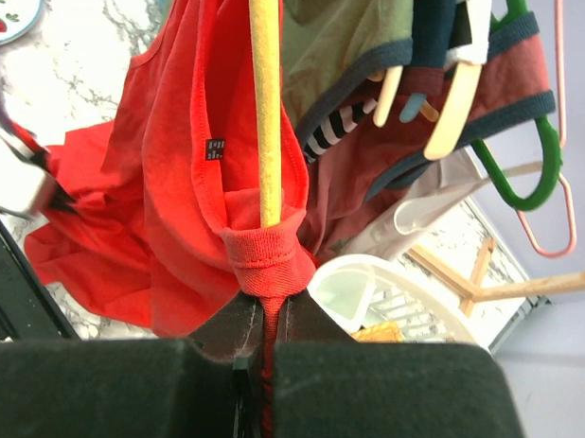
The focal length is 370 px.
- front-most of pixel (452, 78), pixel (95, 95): pixel (452, 78)
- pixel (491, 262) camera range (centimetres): 75.9
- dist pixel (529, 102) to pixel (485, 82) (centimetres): 3.6
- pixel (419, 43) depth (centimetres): 25.2
